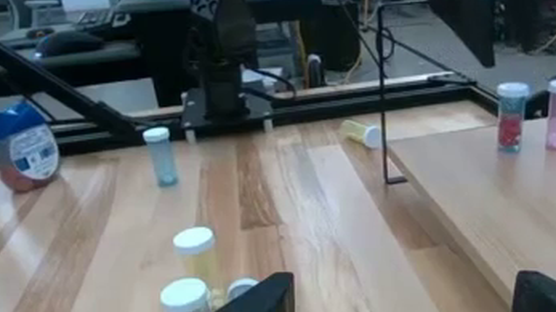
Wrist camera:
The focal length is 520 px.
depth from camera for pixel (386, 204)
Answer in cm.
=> roughly 50.1 centimetres
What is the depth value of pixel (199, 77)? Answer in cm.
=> roughly 74.5 centimetres
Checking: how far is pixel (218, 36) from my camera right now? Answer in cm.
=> roughly 68.9 centimetres
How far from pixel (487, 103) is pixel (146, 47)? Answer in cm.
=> roughly 65.3 centimetres
